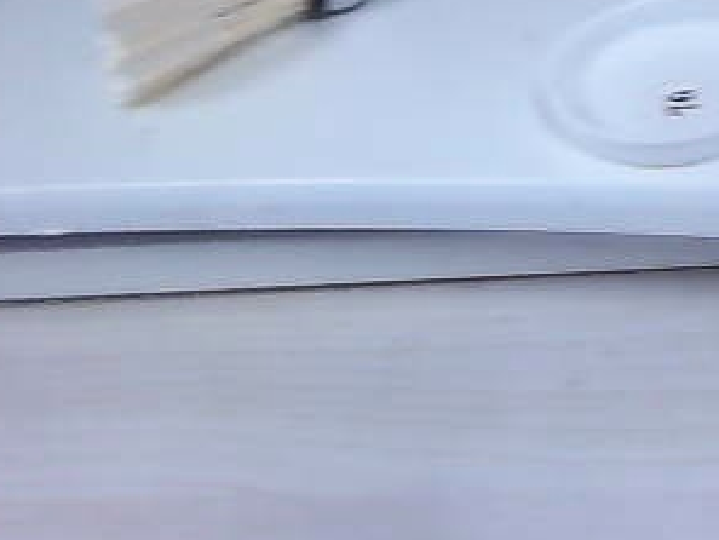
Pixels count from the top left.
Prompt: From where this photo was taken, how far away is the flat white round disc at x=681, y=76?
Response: Estimated at 10.9 in.

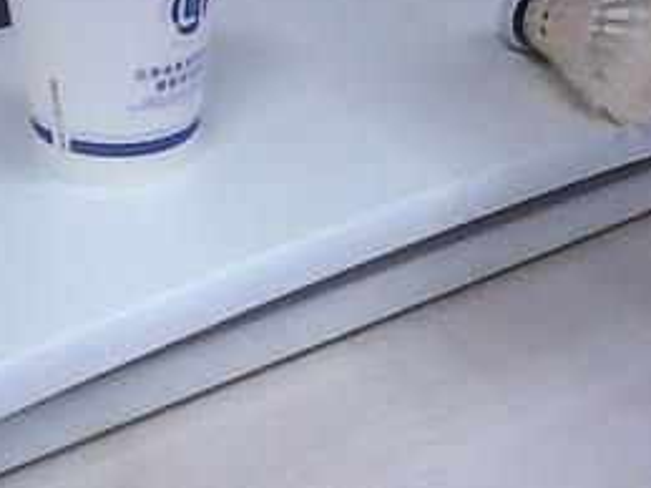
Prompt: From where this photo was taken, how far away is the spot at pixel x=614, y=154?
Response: Estimated at 16.1 in.

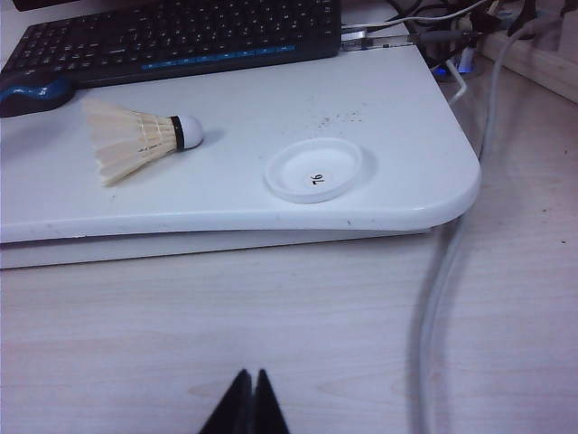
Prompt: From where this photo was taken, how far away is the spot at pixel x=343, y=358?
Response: Estimated at 9.3 in.

